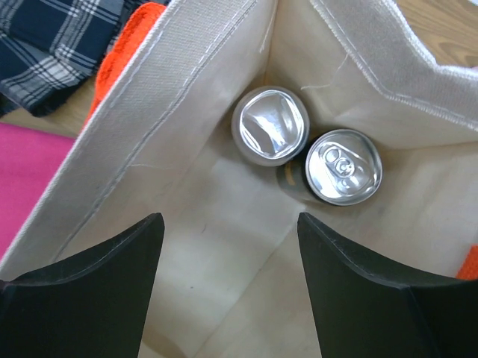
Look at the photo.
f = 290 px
Query: Along the gripper's pointing direction, how far is the fingertip plane from the magenta cloth at (32, 154)? Give it in centimeters. Round it. Write numbers in words.
Result: Fifteen centimetres.
Query: Side offset from my fingertips to the can at (339, 171)? Give it in centimeters. Round it. Write numbers in words.
Result: Eight centimetres to the right.
Query: In this wrist-cam shot, is the magenta cloth at (32, 154) on the left or the right side of the fingers?
Result: Left.
Query: Forward gap along the approach axis between gripper tips and the can at (339, 171)? Give it in centimeters. Round it. Write numbers in words.
Result: Six centimetres.
